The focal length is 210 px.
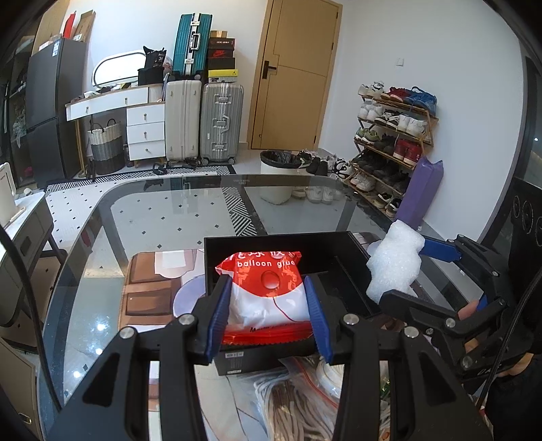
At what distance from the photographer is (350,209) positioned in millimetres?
489

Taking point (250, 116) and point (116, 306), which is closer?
point (116, 306)

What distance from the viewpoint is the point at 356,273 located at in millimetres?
225

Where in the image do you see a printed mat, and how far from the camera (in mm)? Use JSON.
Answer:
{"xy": [149, 288], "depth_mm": 213}

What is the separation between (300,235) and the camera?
0.740ft

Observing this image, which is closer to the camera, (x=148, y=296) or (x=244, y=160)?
(x=148, y=296)

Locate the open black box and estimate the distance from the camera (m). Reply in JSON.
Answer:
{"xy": [339, 244], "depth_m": 0.249}

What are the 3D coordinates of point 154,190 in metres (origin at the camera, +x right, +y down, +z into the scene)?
(-0.265, -0.081, 0.423)

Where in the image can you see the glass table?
(152, 217)

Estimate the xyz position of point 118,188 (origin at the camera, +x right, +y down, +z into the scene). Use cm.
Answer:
(-37.0, -9.1, 40.4)

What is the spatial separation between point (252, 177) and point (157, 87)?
1455 millimetres

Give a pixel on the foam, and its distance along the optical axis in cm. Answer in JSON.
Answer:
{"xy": [395, 261], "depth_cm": 12.0}

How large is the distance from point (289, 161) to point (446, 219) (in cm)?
121.9

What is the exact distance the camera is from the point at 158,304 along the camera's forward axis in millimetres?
200

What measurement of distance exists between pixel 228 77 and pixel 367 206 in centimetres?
161.2

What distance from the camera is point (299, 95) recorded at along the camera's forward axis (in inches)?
80.40

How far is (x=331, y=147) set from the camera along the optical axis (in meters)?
2.30

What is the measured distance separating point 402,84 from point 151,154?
2236 millimetres

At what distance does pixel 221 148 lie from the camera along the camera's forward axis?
5.471 feet

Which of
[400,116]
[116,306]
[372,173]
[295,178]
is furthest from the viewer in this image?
[372,173]

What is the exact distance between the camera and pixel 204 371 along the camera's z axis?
0.15 meters
